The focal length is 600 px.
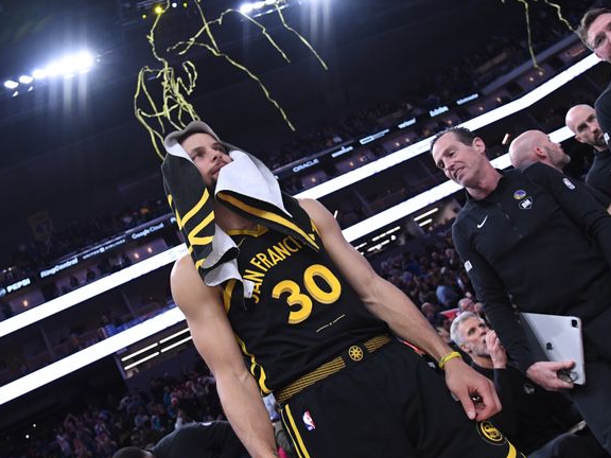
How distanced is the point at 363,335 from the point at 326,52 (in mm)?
28039

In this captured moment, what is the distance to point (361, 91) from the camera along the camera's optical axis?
3235cm

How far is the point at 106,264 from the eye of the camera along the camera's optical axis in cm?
2338

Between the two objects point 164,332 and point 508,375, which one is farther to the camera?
point 164,332

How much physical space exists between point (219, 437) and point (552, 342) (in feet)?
6.84

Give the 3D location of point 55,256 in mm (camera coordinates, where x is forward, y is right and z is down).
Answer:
(24051, -10177, 1100)

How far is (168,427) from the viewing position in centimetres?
1323

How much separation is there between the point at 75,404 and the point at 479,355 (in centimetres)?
2138

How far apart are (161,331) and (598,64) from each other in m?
23.7

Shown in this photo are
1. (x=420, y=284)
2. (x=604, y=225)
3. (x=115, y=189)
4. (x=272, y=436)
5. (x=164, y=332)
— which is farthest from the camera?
(x=115, y=189)

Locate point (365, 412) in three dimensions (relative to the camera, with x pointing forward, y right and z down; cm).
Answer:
(185, 19, 57)

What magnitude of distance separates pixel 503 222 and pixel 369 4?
25943mm

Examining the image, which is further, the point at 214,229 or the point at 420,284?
the point at 420,284

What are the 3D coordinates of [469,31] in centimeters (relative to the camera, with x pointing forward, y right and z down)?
(3333, 888, -1074)

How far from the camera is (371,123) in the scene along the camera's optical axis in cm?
3059

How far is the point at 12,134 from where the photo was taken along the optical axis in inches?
872

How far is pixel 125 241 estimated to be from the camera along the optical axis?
2375 cm

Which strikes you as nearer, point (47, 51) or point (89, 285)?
point (47, 51)

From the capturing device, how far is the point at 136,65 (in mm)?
21008

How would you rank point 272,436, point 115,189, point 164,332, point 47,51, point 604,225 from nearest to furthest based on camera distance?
point 272,436
point 604,225
point 47,51
point 164,332
point 115,189

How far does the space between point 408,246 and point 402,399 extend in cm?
2264

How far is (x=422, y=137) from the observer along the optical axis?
28895 mm

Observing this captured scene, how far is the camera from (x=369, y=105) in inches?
1279
